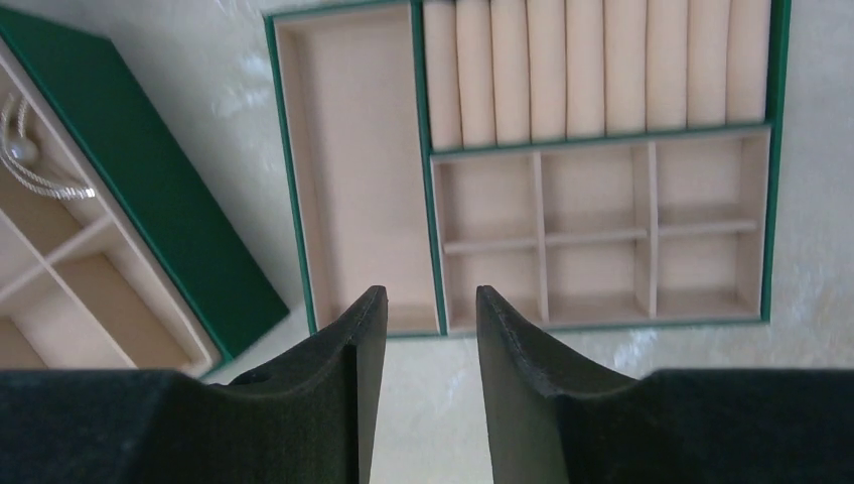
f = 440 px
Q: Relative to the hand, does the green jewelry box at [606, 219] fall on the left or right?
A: That's right.
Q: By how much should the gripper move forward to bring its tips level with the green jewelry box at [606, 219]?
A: Close to 65 millimetres.
